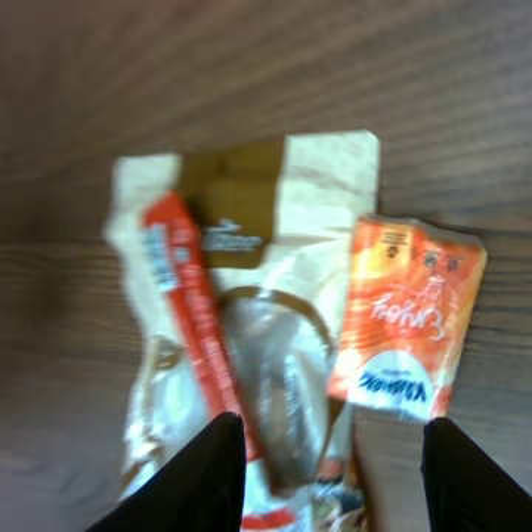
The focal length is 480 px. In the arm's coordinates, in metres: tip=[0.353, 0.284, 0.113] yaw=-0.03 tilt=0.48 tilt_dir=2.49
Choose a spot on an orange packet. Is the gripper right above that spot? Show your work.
Orange packet: pixel (417, 266)
Where the gripper would land: (437, 323)
Gap right in the picture: about -0.008 m
Gap up in the picture: about 0.021 m
Picture right, in the arm's axes = (cos(yaw), sin(yaw)) = (cos(-0.03), sin(-0.03)) = (1.000, -0.030)
Picture up, in the arm's axes = (-sin(yaw), cos(yaw)) = (0.030, 1.000)
Move = gap right * picture right + gap up * picture up = -0.008 * (1.000, -0.030) + 0.021 * (0.030, 1.000) = (-0.007, 0.021) m
Goal = tip + move = (0.353, 0.284) + (-0.007, 0.021) = (0.346, 0.305) m
Distance to move = sqrt((-0.007)^2 + 0.021^2) = 0.022 m
Lined up (within 0.02 m)? 0.022 >= 0.02, so no
